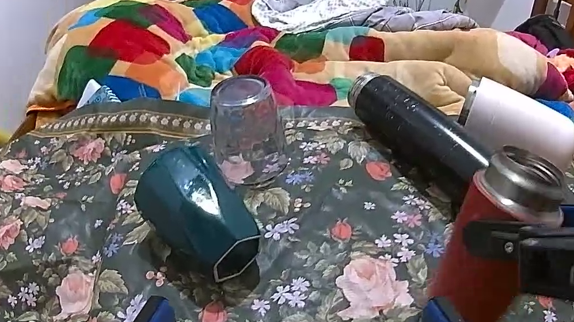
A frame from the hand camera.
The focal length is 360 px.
A curtain is raised over the photo from its bottom edge. Which of the teal faceted cup or the black flask @ (419,129) gets covered first?
(A) the black flask (B) the teal faceted cup
Answer:
(B) the teal faceted cup
If the teal faceted cup tows the black flask @ (419,129) behind it, which way is the pair heading in the image, left or right?
(A) right (B) left
Answer:
(B) left
Would a right-to-left scan of this photo reach the black flask @ (419,129) before the white flask @ (522,123)?
(A) yes (B) no
Answer:
(B) no
Tapping the red flask @ (482,261) on its left side as the camera sees it: will that move the red flask @ (482,261) away from the teal faceted cup?
(A) yes (B) no
Answer:
(A) yes
Hit the white flask @ (522,123) sideways toward the nearest side edge of the frame. Which way is that, right or left?
(A) right (B) left
Answer:
(A) right
If an ultrasonic sensor beside the lens pinged both, which echo would return last: the red flask @ (482,261) or the black flask @ (419,129)?
(A) the black flask (B) the red flask
Answer:
(A) the black flask
